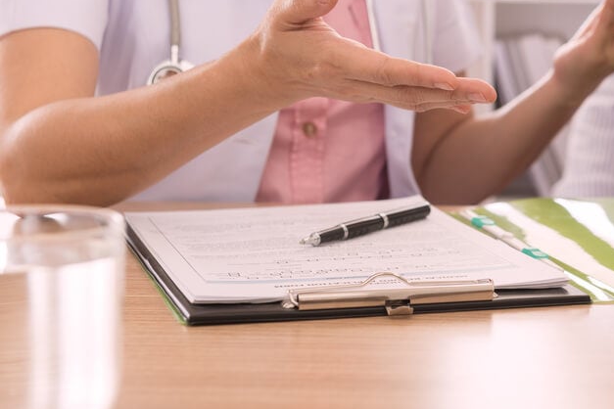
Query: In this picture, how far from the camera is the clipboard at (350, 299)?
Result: Approx. 82.3 centimetres.
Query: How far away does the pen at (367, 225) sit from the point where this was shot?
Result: Approx. 96.7 centimetres.
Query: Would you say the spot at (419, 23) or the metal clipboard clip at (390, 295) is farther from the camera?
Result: The spot at (419, 23).
